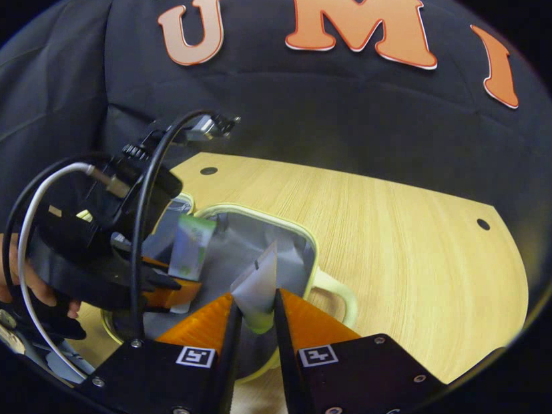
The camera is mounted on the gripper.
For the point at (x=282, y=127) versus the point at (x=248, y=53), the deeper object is the point at (x=282, y=127).
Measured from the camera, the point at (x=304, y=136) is six hundred one millimetres away.
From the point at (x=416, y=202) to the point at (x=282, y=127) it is four hundred forty-three millimetres.
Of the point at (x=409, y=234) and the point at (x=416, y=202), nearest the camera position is the point at (x=409, y=234).
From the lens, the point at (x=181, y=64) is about four hundred ninety-eight millimetres away.
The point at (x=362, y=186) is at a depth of five hundred seventy-one millimetres.
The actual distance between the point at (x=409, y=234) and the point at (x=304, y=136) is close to four hundred three millimetres.
